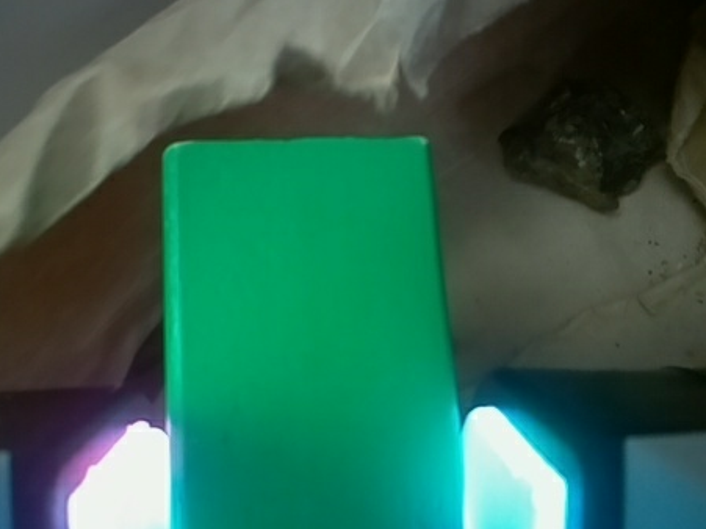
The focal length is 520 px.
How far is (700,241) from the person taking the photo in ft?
0.479

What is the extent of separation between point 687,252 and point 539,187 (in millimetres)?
43

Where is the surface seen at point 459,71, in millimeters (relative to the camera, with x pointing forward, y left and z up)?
(148, -31, 55)

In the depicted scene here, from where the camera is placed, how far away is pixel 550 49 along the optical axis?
0.150 metres

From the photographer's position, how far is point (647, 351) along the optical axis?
14.7 cm

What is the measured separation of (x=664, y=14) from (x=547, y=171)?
0.189 feet

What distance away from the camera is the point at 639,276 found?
0.149 metres

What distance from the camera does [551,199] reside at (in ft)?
0.513

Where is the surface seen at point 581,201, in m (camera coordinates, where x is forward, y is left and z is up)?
(0.152, -0.065, 0.018)

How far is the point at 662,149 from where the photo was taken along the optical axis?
14.7cm

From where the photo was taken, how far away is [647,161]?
0.149 meters

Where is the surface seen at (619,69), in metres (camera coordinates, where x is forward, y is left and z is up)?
(0.150, -0.077, 0.056)

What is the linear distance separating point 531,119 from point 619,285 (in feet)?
0.174

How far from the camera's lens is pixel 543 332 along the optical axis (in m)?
0.154

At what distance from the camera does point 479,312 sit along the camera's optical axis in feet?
0.518
